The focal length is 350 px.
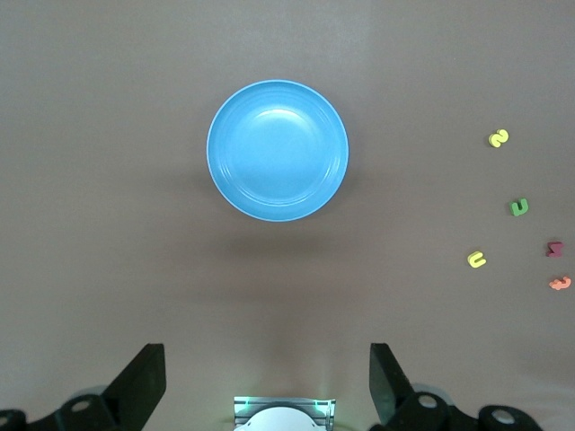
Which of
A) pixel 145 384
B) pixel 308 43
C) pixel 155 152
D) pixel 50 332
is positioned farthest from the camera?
pixel 50 332

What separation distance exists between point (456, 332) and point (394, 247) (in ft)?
0.70

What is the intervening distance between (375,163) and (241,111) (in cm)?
20.9

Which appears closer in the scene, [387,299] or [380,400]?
[380,400]

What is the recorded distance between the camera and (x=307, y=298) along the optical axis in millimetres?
589

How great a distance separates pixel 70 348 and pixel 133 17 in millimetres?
555

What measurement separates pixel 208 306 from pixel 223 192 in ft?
0.70

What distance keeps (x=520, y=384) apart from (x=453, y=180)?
0.45 meters

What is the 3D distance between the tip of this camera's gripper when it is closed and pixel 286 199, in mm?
369

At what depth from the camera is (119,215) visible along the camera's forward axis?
0.54m

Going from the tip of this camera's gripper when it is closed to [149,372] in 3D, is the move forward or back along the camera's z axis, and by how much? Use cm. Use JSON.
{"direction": "back", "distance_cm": 3.0}

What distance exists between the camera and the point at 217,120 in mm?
473

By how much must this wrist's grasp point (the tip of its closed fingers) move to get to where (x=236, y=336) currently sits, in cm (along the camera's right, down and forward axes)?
(-8.4, 14.4, 44.9)

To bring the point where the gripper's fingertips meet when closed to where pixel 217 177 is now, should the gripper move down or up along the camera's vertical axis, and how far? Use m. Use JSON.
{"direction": "up", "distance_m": 0.122}

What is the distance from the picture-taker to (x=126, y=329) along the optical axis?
1.985ft

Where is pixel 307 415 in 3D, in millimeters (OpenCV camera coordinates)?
(34, 384, 678)

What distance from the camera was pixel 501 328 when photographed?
24.33 inches

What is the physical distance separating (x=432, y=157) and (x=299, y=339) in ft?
1.24

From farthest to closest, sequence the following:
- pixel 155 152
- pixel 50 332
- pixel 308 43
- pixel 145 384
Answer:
1. pixel 50 332
2. pixel 155 152
3. pixel 308 43
4. pixel 145 384

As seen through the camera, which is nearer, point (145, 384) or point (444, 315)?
point (145, 384)

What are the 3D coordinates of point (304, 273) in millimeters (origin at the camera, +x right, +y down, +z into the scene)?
(23, 89, 573)

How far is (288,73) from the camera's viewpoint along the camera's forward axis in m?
0.47

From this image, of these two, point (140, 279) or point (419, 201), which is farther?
point (140, 279)

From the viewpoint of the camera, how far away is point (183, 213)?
53.7cm

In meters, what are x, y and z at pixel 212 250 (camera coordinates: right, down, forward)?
(-0.124, 0.049, 0.557)

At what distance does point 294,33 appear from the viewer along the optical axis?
0.46 metres

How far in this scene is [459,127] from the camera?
0.50 m
